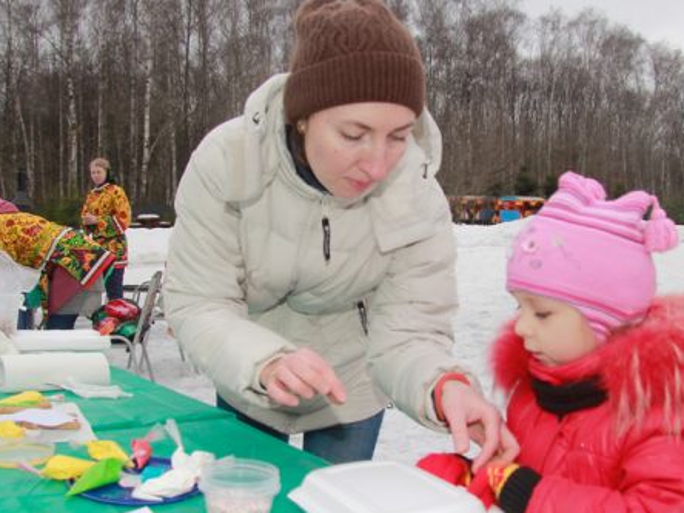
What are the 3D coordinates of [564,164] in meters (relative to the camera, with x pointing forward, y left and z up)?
(38.80, -10.88, 4.52)

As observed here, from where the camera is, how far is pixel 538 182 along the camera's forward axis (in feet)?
117

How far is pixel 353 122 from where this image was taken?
4.90ft

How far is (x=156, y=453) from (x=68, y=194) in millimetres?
23258

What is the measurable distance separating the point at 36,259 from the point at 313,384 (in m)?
4.24

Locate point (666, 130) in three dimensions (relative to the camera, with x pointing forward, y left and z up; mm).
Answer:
(40187, -16471, 6417)

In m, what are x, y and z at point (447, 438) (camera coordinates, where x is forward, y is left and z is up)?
(4.06, -0.54, -0.93)

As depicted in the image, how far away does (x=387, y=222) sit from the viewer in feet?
5.74

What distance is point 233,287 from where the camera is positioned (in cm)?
174

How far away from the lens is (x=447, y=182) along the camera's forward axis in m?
28.2

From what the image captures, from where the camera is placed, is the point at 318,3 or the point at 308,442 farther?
the point at 308,442

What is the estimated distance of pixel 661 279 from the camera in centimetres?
1084

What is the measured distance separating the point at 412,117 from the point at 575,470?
72 cm

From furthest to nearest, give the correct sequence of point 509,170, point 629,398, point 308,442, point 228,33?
point 509,170 → point 228,33 → point 308,442 → point 629,398

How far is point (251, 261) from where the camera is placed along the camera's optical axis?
5.75ft

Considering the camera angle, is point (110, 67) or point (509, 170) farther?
point (509, 170)

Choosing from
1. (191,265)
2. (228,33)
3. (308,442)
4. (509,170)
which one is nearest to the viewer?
(191,265)

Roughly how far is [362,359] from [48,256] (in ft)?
12.0

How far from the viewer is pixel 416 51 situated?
161 centimetres

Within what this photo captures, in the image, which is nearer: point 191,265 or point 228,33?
point 191,265

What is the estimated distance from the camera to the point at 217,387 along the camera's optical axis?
1974mm

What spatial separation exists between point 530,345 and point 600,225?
238mm

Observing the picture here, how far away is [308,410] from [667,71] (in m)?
42.2
